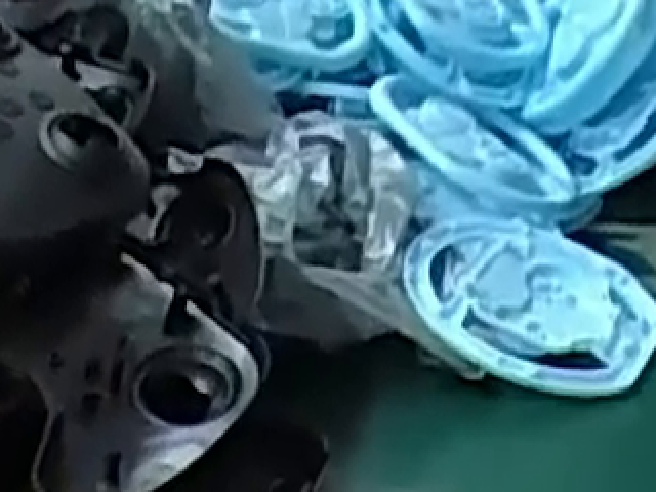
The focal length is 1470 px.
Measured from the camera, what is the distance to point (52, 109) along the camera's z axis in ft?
1.552

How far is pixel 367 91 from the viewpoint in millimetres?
697

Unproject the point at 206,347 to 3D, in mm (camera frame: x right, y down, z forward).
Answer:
(-37, 31, 446)

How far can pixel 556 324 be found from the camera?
0.603m

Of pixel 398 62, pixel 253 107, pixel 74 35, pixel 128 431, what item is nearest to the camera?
pixel 128 431

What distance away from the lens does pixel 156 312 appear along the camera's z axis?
1.479 feet

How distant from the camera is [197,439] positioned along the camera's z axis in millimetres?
414

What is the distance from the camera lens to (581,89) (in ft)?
2.446

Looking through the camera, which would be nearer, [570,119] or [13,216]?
[13,216]

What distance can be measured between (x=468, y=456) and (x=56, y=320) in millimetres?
173

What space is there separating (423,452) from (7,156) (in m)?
0.190

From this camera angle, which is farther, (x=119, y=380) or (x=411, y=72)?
(x=411, y=72)

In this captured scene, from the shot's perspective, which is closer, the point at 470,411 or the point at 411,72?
the point at 470,411

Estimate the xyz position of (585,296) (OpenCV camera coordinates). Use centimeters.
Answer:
(10.4, 2.1, 61.9)

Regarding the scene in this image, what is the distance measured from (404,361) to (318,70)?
0.182 meters

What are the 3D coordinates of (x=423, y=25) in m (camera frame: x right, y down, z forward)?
(0.046, -0.108, 0.731)

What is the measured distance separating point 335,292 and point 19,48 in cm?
15.3

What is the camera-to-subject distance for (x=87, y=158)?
0.462 meters

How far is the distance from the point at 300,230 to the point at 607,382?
0.132m

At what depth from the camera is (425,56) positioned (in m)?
0.728

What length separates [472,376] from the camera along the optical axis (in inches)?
22.62

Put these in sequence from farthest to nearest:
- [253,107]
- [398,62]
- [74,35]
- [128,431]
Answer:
[398,62] → [253,107] → [74,35] → [128,431]

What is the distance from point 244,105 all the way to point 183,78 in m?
0.031
